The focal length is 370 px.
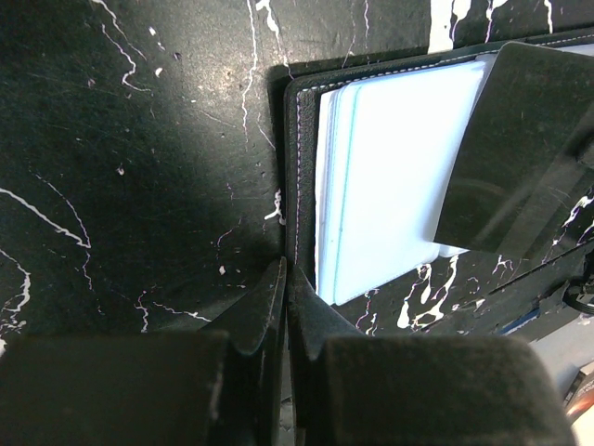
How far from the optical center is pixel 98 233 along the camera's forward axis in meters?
0.109

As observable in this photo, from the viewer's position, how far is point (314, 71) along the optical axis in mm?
111

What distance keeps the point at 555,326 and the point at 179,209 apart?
1.356 ft

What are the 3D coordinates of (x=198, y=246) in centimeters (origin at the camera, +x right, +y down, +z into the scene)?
(-3.2, 0.7, 12.7)

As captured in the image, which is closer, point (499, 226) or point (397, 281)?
point (499, 226)

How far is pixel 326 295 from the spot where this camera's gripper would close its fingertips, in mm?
20

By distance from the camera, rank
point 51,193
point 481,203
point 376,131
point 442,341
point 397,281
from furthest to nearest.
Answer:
point 397,281, point 481,203, point 376,131, point 51,193, point 442,341

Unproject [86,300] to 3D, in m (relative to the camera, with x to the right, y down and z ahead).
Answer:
(-0.067, 0.025, 0.119)

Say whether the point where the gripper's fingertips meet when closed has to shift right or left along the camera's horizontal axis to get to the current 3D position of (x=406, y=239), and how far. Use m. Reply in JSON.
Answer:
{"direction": "right", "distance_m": 0.052}

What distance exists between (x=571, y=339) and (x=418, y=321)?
329mm

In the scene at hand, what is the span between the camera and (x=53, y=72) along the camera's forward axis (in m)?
0.083

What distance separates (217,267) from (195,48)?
0.244ft

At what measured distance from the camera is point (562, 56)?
0.383 feet

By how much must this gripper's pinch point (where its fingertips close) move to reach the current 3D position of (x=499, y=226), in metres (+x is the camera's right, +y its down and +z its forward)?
(0.094, -0.019, 0.009)

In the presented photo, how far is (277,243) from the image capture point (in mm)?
142

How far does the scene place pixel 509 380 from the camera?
0.032m

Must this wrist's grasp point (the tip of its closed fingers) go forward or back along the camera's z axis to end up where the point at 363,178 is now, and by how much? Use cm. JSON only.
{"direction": "back", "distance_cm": 2.2}

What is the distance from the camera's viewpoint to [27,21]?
77 mm

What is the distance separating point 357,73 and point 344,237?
2.27 inches

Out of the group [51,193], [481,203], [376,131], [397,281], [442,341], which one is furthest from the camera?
[397,281]

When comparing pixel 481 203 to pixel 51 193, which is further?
pixel 481 203

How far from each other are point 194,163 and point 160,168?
1.0 cm

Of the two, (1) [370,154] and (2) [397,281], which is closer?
(1) [370,154]

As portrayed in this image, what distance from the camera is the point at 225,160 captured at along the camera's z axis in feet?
0.373

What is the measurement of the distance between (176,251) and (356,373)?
103 millimetres

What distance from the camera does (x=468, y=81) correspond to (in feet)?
0.411

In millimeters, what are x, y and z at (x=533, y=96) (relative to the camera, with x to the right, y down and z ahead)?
(84, -45, 125)
